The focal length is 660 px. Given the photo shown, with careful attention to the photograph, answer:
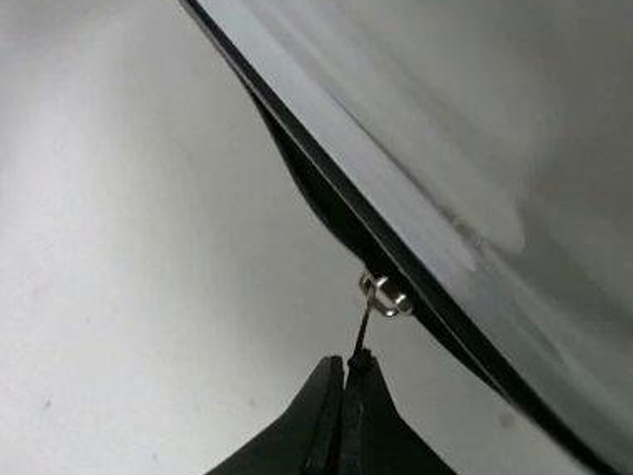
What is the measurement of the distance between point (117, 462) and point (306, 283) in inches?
4.65

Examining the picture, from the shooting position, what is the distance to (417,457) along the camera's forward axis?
8.2cm

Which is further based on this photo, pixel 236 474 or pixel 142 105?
pixel 142 105

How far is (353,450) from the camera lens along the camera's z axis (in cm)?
8.6

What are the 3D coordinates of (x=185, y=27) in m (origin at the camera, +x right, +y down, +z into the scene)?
(-0.072, -0.116, 0.378)

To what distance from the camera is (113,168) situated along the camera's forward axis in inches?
14.32

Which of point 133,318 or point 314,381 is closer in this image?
point 314,381

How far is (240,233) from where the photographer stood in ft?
1.017

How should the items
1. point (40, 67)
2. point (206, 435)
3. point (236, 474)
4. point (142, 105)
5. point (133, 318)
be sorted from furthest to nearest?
point (40, 67)
point (142, 105)
point (133, 318)
point (206, 435)
point (236, 474)

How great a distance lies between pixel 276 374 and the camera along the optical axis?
0.276 metres

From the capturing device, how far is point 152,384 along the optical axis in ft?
0.993

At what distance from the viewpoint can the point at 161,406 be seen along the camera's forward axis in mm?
296

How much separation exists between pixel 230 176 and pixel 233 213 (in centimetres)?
2.0

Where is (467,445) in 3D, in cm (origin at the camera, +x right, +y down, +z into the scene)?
(5.5, 7.6, 23.0)

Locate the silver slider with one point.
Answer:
[384, 296]

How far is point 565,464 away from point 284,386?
115 mm

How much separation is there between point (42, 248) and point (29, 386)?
0.075 meters

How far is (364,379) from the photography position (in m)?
0.118
